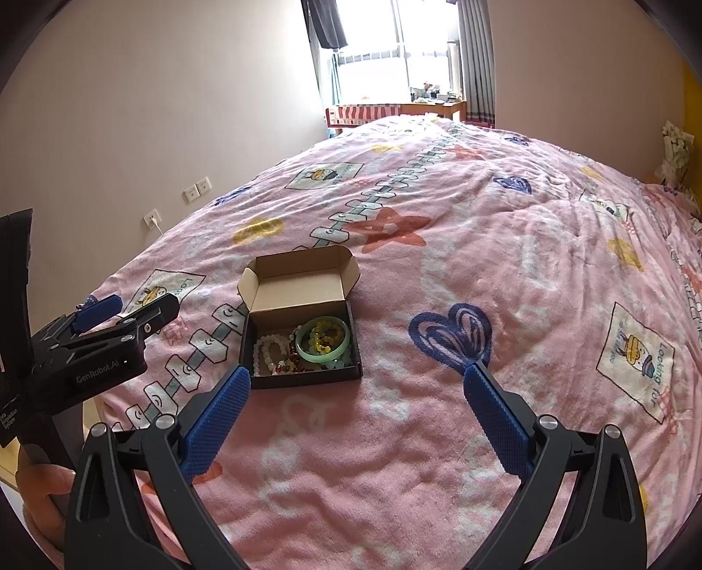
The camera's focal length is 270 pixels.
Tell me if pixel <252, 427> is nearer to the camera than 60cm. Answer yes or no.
yes
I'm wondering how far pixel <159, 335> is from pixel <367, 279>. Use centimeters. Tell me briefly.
Between pixel <367, 279> and pixel <159, 335>, the distance is 38.8cm.
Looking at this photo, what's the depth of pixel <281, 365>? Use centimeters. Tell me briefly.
The distance between the lens and pixel <281, 365> is 33.9cm.
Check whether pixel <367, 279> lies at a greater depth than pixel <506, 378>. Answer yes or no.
yes
